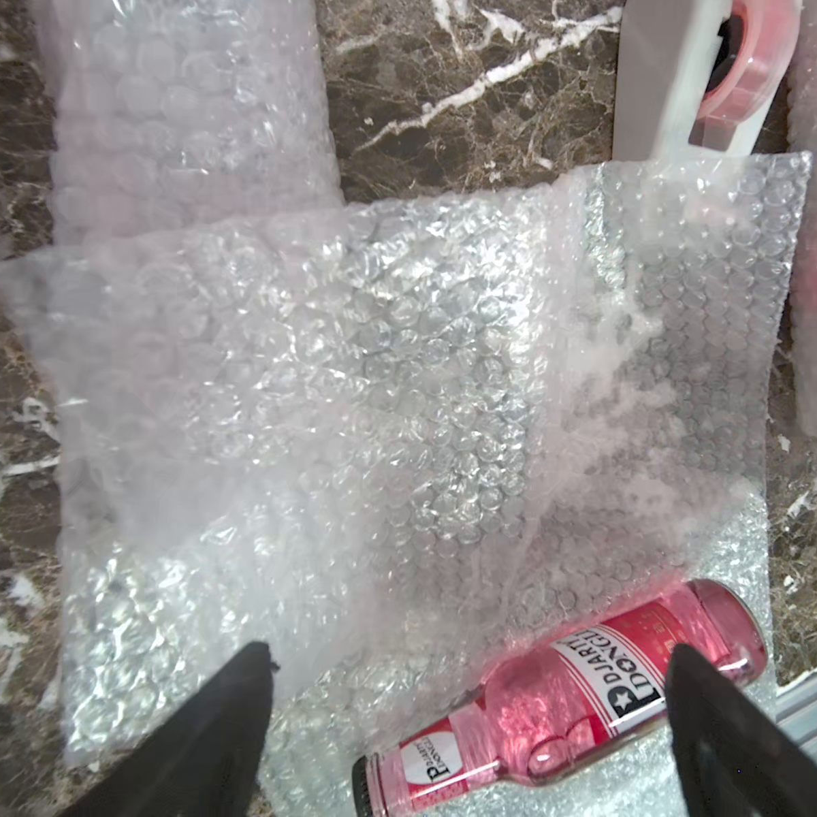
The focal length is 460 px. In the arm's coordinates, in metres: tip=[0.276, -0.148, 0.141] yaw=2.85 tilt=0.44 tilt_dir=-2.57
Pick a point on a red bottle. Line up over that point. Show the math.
Red bottle: pixel (574, 693)
Going straight down, the gripper lands at: (386, 481)
Error right in the image ≈ 0.074 m
Error up in the image ≈ -0.082 m
Image right, in the arm's axes = (cos(yaw), sin(yaw)) = (cos(2.85), sin(2.85)) = (-0.958, 0.287)
Image up, in the arm's axes = (-sin(yaw), cos(yaw)) = (-0.287, -0.958)
Move = error right * image right + error up * image up = 0.074 * (-0.958, 0.287) + (-0.082) * (-0.287, -0.958) = (-0.047, 0.100) m
Goal = tip + move = (0.276, -0.148) + (-0.047, 0.100) = (0.229, -0.048) m
Distance to move = sqrt((-0.047)^2 + 0.100^2) = 0.110 m
Lined up to begin with (within 0.02 m)? 0.110 >= 0.02, so no
